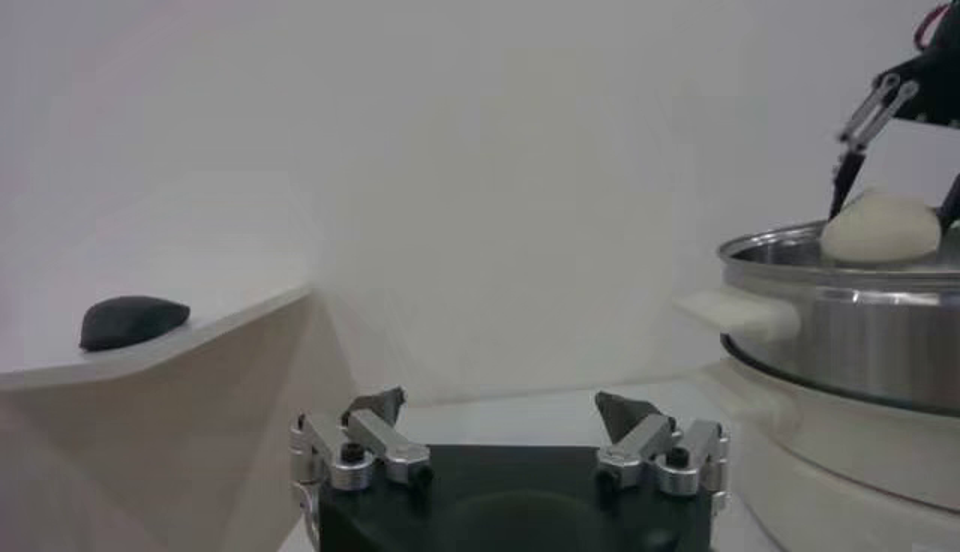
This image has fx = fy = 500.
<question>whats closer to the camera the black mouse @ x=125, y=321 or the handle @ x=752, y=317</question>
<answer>The handle.</answer>
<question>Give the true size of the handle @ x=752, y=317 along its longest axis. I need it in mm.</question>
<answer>About 82 mm.</answer>
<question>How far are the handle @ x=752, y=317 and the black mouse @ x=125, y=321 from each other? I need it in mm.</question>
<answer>About 524 mm.</answer>
